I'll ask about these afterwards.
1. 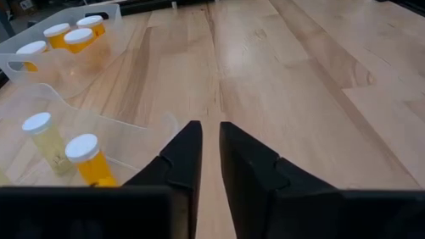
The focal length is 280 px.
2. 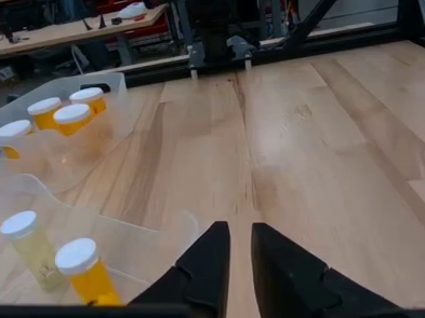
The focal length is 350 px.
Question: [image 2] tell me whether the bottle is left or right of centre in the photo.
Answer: left

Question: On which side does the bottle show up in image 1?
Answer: left

